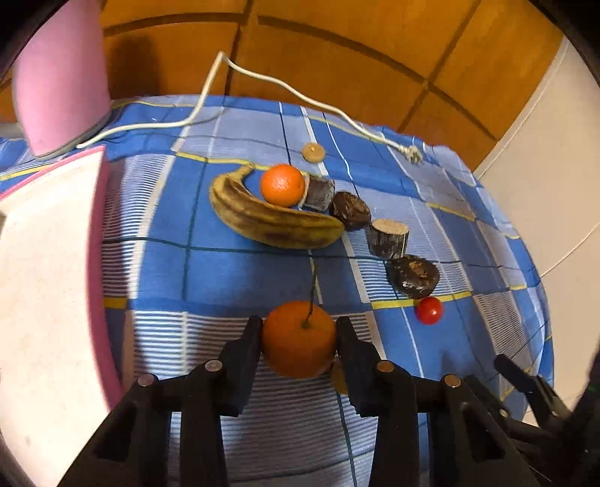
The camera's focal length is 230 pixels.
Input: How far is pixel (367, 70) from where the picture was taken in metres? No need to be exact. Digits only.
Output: 0.31
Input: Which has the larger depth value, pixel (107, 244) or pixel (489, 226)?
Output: pixel (489, 226)
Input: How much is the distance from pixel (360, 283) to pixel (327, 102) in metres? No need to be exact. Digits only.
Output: 0.38
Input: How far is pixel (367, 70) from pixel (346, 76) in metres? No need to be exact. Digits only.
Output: 0.05
